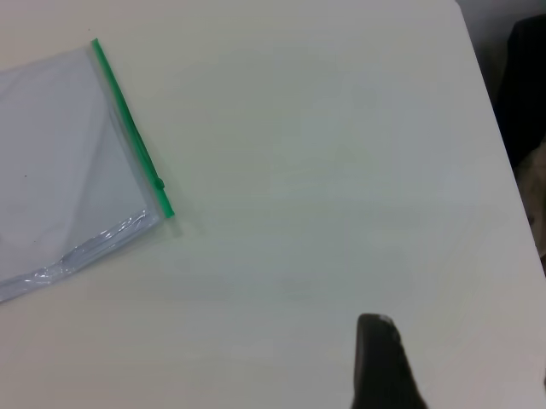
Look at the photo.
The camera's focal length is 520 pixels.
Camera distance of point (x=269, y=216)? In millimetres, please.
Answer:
547 mm.
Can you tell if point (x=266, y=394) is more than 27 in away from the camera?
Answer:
No.
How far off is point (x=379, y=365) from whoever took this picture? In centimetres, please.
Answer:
9.8 cm.
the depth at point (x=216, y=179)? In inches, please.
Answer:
22.5 in.
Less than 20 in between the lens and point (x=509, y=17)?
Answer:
No.
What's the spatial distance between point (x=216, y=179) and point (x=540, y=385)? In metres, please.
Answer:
0.368 m.
